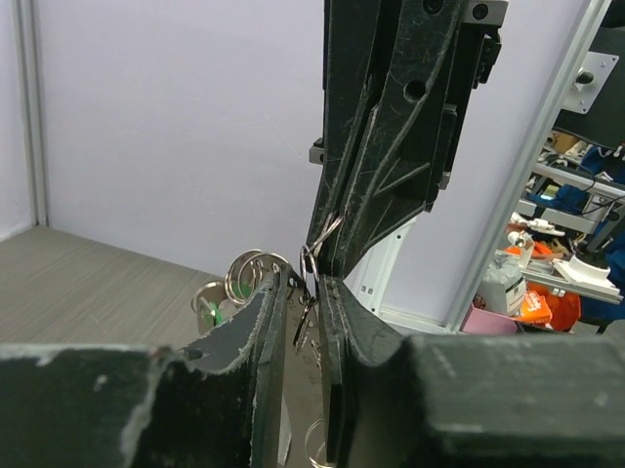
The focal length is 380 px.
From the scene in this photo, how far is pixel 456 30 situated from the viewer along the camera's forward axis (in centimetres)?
14.7

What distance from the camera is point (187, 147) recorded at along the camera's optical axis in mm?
809

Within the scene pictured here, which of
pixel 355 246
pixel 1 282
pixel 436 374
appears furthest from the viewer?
pixel 1 282

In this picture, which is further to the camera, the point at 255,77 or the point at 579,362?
the point at 255,77

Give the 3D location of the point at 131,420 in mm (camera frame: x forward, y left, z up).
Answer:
(30, 15, -15)

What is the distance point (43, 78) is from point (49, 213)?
12.17 inches

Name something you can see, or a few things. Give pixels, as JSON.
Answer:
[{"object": "green key", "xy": [208, 314]}]

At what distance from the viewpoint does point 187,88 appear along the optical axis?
2.502ft

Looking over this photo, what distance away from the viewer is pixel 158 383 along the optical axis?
0.032 meters

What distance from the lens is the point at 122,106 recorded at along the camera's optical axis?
0.795m

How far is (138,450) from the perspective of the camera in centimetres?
2.9

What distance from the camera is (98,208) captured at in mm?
892

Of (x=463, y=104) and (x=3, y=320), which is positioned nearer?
(x=463, y=104)

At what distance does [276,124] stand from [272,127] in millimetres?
10

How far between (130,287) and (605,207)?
1007 millimetres

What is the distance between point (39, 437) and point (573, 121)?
978 millimetres

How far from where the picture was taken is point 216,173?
820 millimetres

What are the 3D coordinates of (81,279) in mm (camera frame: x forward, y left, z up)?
(755, 461, -86)
